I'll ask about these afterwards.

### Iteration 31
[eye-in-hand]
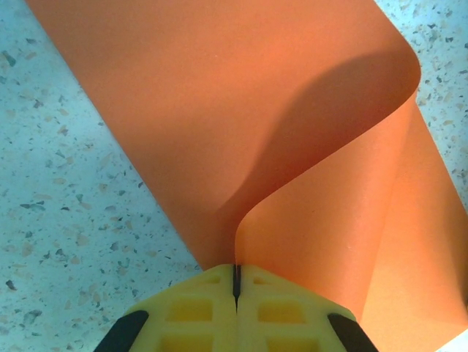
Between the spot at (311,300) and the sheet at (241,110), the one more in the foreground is the spot at (311,300).

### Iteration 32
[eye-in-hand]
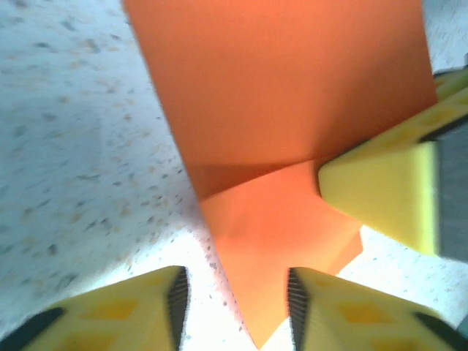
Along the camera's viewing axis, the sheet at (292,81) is 115 millimetres out.
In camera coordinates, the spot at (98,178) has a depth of 99 millimetres.
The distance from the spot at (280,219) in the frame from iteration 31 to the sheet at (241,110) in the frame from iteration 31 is 38 millimetres.
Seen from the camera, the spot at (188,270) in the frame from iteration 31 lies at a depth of 95 millimetres.
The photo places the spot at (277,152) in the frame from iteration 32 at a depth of 122 millimetres.
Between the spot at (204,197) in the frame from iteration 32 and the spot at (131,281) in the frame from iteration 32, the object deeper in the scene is the spot at (204,197) in the frame from iteration 32.
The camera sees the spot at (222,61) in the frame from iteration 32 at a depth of 112 millimetres.
